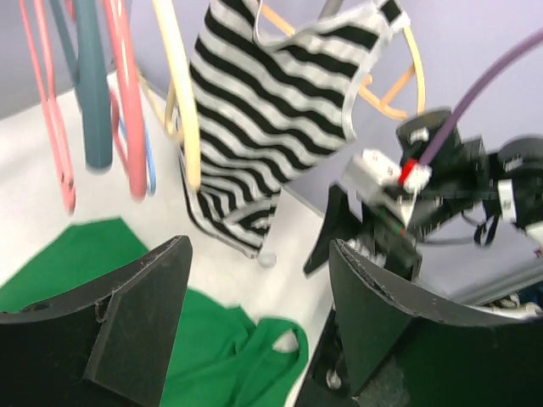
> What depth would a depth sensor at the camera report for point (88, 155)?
~19.8 cm
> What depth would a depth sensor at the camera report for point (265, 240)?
~68.9 cm
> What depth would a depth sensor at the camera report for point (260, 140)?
~49.6 cm
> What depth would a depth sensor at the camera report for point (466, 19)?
~50.0 cm
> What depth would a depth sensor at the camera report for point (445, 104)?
~58.2 cm
